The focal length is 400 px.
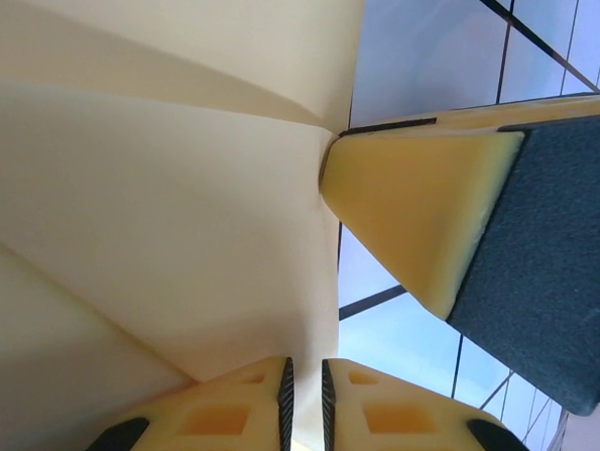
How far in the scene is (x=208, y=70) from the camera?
0.226 feet

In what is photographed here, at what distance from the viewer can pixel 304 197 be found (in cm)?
9.1

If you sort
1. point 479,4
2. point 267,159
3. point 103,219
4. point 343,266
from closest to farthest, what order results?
point 103,219 < point 267,159 < point 343,266 < point 479,4

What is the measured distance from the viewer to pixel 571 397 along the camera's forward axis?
70 millimetres

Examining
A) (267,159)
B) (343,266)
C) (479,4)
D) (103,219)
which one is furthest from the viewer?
(479,4)

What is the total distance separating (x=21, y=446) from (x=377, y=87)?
0.339 ft

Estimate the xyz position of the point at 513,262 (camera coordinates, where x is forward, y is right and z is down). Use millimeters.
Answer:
(65, 35, 6)

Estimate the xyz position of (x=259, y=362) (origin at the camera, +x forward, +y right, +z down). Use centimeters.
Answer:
(8.5, -0.9, 2.9)

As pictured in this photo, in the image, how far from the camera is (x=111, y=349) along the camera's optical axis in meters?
0.066

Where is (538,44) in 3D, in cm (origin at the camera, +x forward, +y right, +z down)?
(19.0, 11.4, -8.6)

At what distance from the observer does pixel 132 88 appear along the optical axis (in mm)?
61

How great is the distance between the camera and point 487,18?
0.472ft

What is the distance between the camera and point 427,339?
15.8 centimetres

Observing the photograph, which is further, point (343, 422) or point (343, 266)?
point (343, 266)

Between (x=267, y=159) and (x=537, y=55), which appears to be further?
(x=537, y=55)

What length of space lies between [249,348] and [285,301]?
0.014m

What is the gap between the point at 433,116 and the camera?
101mm

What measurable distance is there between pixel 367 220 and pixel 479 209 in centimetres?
2.4

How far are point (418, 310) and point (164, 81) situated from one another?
119 mm

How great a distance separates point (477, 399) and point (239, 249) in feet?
0.674

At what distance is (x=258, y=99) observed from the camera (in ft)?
0.255

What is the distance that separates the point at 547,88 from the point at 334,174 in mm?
182

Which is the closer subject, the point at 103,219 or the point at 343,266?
the point at 103,219
